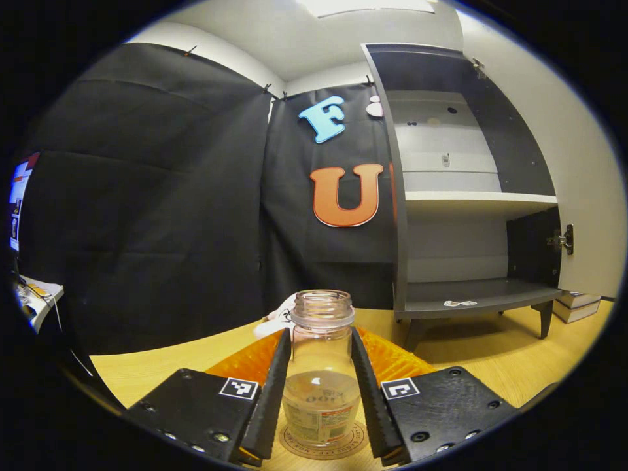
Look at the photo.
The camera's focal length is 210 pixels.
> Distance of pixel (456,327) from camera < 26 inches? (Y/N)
Y.
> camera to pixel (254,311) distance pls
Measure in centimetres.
Approx. 90.3 centimetres.
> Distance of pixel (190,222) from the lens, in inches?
Approx. 28.0 inches.
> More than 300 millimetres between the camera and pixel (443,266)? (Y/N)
Y.
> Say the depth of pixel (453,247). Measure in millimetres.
Approx. 462 millimetres.
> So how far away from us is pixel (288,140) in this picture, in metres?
Approx. 0.984 metres.
